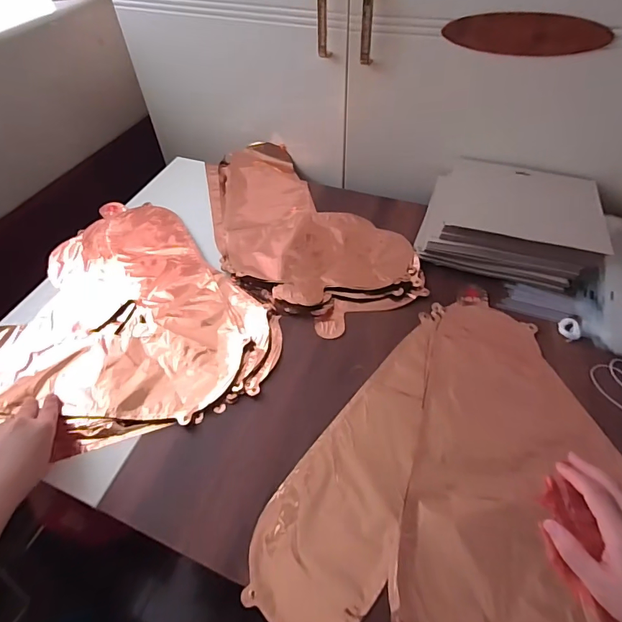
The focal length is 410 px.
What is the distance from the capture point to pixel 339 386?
0.50 meters

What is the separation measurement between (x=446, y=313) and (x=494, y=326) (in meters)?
0.06

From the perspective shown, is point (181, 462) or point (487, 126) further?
point (487, 126)

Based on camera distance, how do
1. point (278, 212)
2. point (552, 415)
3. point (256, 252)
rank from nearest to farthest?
point (552, 415) < point (256, 252) < point (278, 212)

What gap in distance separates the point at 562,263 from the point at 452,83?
0.29 m

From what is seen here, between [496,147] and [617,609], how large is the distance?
1.776 feet

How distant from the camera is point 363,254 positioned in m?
0.62

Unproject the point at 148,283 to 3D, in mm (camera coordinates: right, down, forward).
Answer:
(-240, -44, 596)

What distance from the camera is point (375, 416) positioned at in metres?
0.48

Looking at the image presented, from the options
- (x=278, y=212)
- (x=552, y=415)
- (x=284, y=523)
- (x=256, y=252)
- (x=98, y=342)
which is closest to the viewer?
(x=284, y=523)

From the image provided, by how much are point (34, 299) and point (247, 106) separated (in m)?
0.57

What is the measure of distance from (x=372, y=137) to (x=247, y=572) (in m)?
0.61

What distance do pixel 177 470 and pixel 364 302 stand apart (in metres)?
0.30

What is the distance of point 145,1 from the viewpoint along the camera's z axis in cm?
70.6

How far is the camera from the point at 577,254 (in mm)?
539

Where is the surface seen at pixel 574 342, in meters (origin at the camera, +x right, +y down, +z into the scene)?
(0.327, 0.034, 0.531)

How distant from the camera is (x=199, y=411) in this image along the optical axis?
478mm

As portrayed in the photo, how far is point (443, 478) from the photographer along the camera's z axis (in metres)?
0.44

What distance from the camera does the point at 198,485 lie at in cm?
44.1

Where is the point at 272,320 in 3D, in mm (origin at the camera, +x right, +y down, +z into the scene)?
(-53, 8, 558)

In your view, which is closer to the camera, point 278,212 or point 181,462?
point 181,462

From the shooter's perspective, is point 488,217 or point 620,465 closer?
point 620,465

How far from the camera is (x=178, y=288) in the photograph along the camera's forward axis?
583 millimetres
